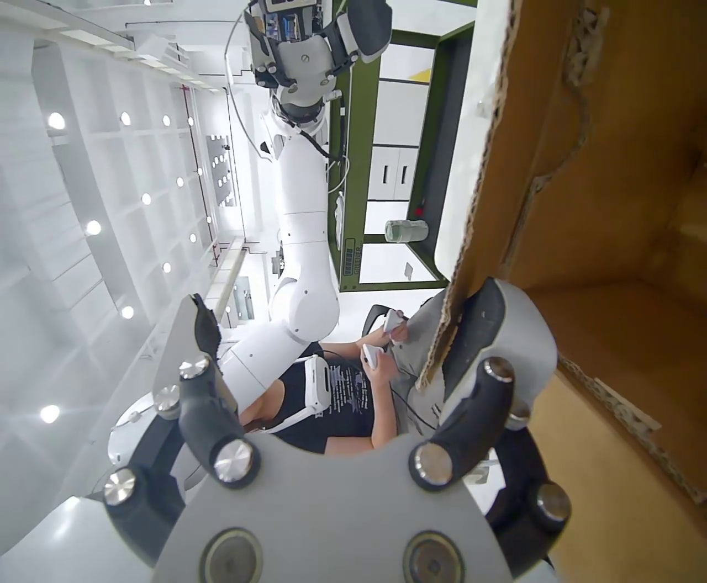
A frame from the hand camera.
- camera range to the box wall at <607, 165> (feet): 0.5
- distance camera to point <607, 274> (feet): 0.7
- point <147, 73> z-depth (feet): 16.0
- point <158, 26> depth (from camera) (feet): 13.3
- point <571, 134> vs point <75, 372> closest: point <571, 134>
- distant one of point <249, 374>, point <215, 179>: point <215, 179>
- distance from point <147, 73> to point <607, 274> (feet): 24.5
